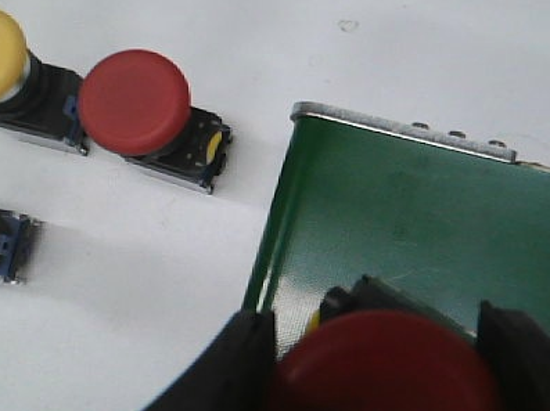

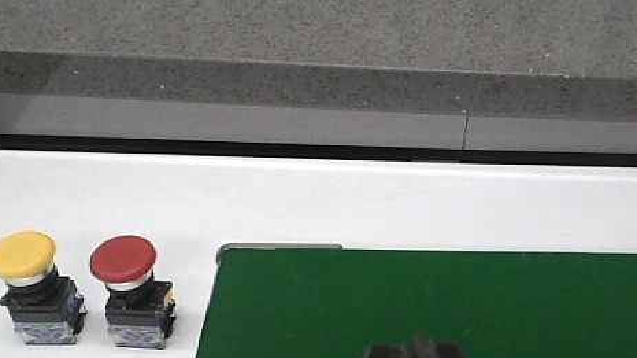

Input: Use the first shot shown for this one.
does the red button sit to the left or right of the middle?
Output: left
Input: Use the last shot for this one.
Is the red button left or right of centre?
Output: left
